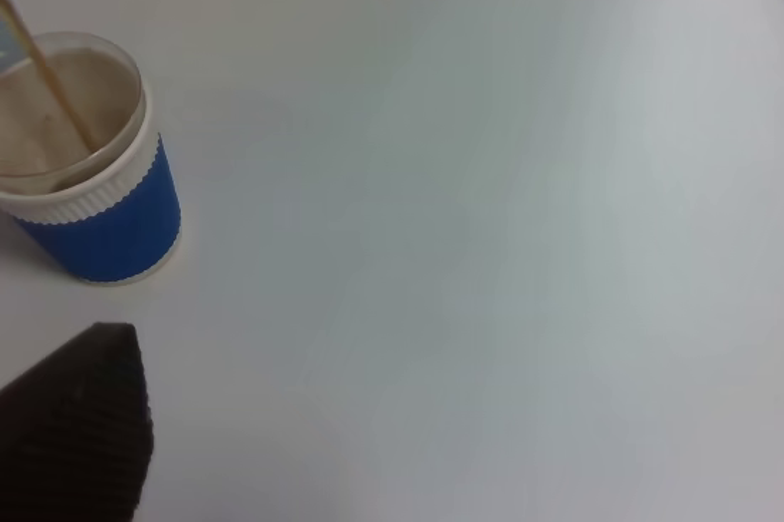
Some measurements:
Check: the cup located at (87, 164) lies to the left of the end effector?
Yep
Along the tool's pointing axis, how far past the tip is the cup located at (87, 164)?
Approx. 20.3cm
